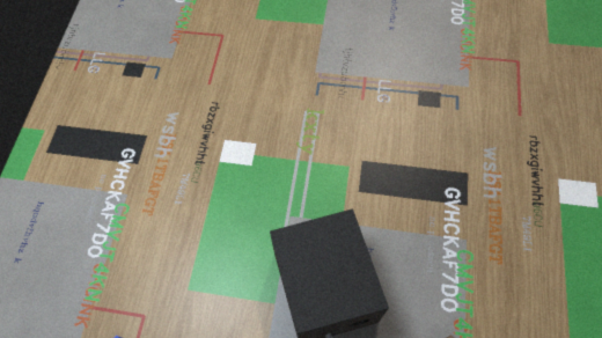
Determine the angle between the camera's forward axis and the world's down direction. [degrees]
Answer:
28°
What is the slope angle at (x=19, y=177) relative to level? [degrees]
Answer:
0°
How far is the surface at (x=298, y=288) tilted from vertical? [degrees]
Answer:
90°
